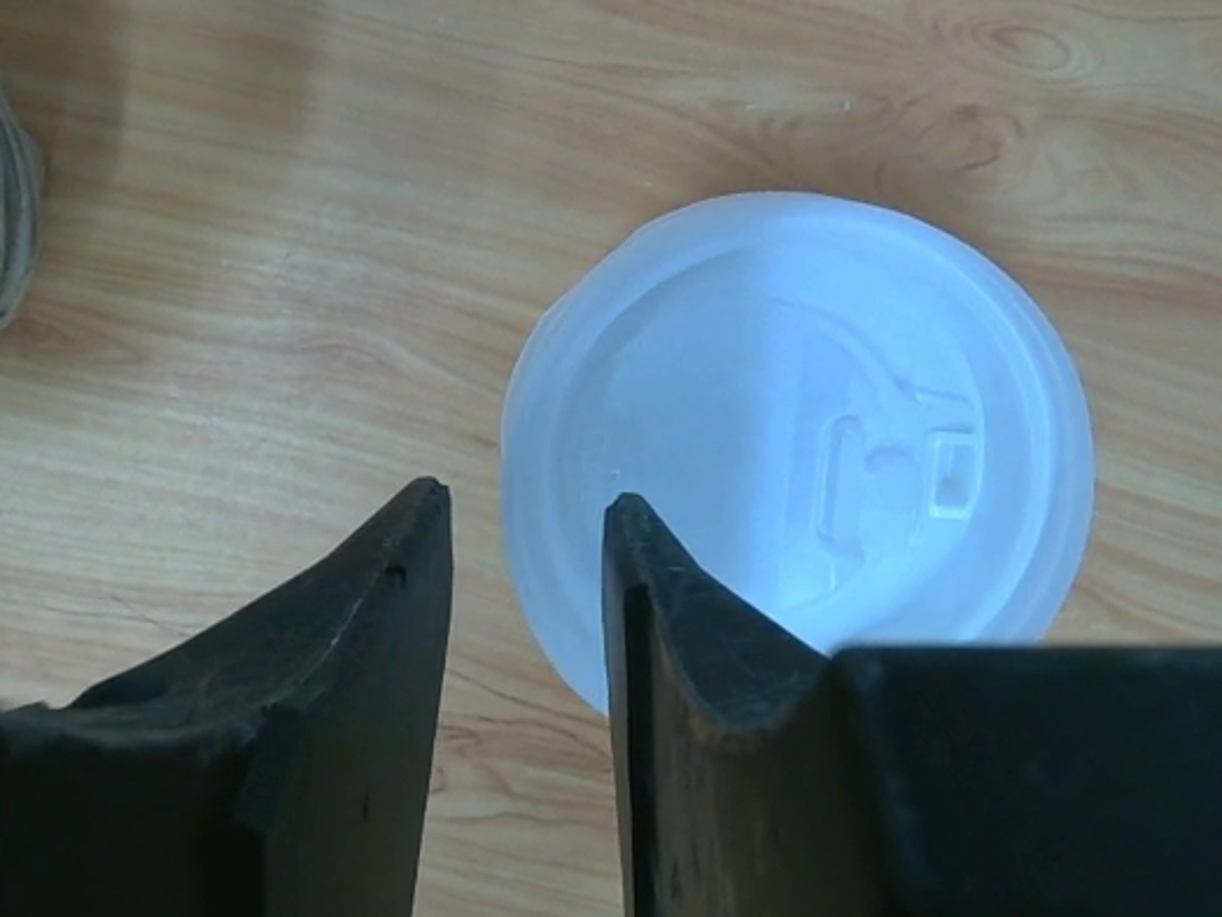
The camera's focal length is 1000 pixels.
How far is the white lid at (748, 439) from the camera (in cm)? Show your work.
Physical span ≈ 9.3 cm
Endpoints: (502, 480), (1078, 385)
Apparent span = √((1078 − 502)² + (480 − 385)²) = 584 px
Depth = focal length × physical span / apparent span = 1000 × 9.3 / 584 = 15.9 cm
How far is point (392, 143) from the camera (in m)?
0.182
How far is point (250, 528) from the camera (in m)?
0.206
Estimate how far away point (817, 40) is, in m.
0.172
